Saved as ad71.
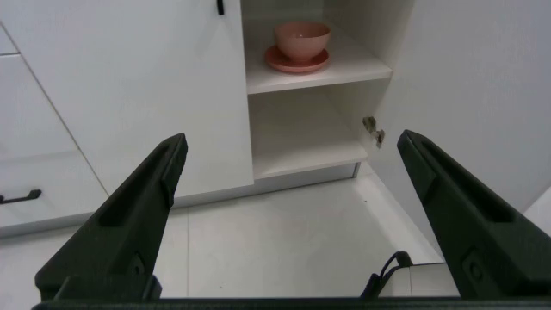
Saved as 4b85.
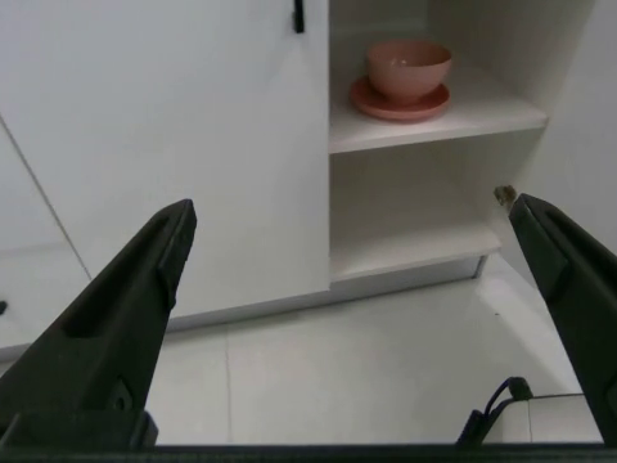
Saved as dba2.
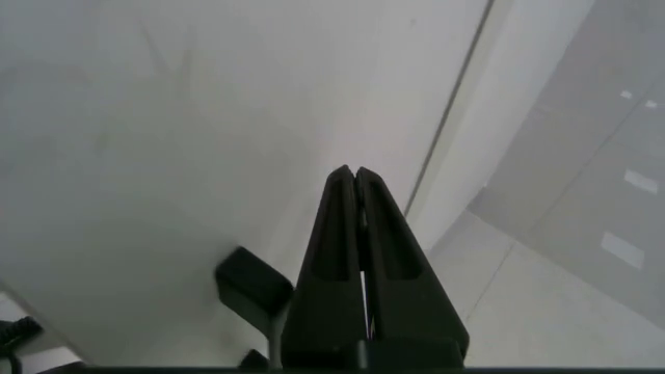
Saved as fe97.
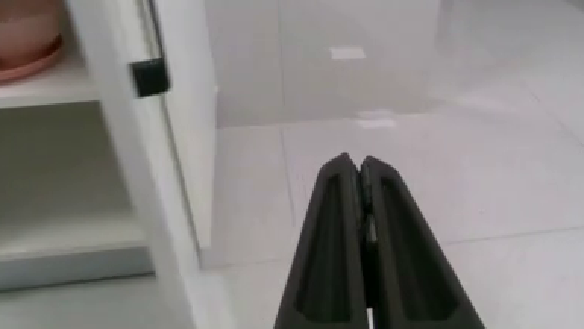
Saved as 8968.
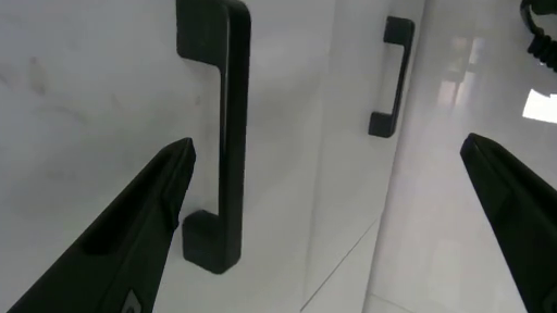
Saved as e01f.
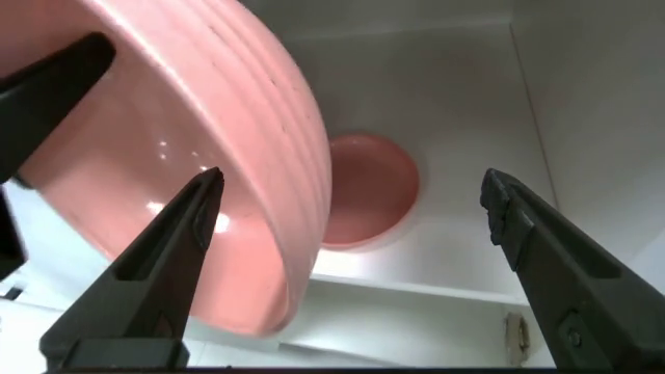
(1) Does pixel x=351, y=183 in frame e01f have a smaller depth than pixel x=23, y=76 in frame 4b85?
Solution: Yes
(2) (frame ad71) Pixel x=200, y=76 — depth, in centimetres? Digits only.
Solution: 56.7
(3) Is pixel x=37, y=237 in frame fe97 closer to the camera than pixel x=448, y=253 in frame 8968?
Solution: No
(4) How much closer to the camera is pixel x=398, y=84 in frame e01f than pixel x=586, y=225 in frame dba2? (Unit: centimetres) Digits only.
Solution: 39.8
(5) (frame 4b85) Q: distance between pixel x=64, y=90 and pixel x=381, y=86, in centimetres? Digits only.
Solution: 44.0
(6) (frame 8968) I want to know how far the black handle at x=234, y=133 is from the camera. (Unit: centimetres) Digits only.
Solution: 12.5
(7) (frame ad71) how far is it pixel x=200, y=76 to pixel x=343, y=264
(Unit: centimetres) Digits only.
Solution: 58.0
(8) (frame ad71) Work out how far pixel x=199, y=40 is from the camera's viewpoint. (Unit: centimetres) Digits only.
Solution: 52.4
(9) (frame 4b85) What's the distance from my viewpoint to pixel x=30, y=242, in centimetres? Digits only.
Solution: 59.5
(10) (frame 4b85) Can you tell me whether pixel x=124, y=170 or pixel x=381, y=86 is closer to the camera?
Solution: pixel x=124, y=170
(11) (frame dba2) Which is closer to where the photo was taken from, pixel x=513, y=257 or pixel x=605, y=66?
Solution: pixel x=605, y=66
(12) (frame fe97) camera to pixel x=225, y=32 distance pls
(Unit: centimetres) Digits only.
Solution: 121.4
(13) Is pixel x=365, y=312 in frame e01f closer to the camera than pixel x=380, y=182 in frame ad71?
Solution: Yes
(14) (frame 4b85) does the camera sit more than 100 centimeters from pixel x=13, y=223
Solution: No
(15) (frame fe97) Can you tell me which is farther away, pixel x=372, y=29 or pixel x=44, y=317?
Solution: pixel x=372, y=29
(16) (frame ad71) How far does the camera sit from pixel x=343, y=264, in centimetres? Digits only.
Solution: 73.7
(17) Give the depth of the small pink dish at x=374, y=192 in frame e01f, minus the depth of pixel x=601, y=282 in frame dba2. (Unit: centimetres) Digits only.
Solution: -49.4
